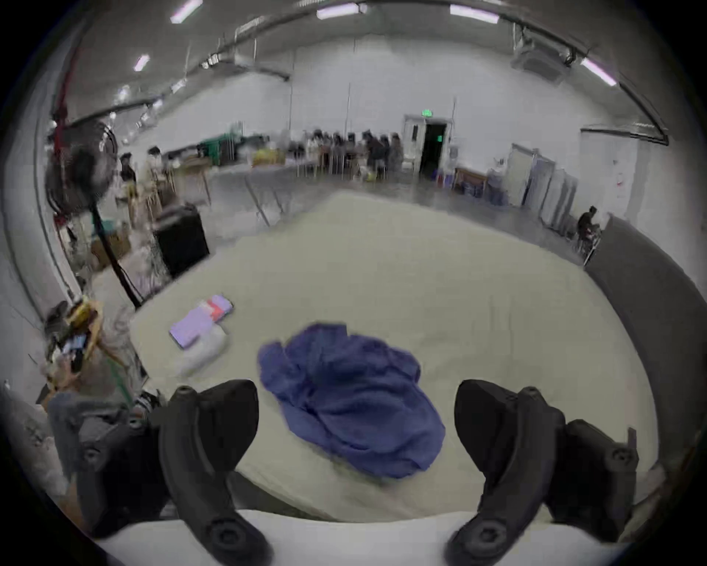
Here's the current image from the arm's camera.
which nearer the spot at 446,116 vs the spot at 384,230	The spot at 384,230
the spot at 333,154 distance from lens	4696 millimeters
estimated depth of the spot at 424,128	5083 millimeters
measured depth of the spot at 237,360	323 millimeters
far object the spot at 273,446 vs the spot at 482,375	The spot at 482,375
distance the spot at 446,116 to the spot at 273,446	7394 millimeters
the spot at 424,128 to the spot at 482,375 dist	7131 millimeters
